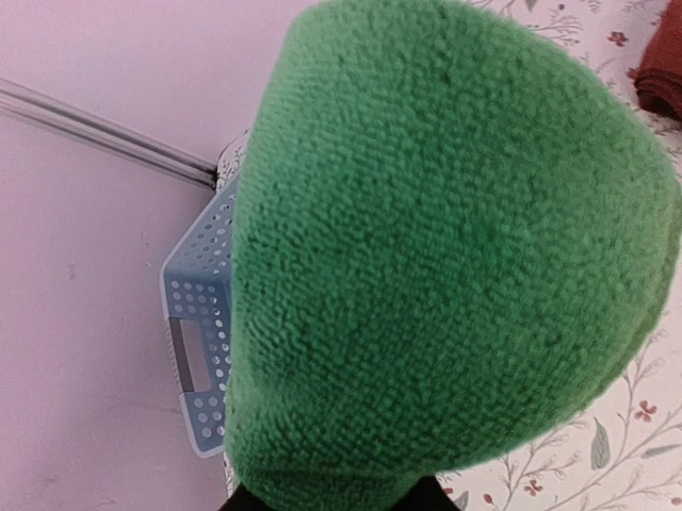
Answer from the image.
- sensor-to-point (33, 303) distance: 302 millimeters
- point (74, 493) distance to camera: 260 millimeters
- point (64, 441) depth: 278 millimeters
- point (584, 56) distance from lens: 212 millimeters
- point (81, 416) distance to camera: 306 millimeters
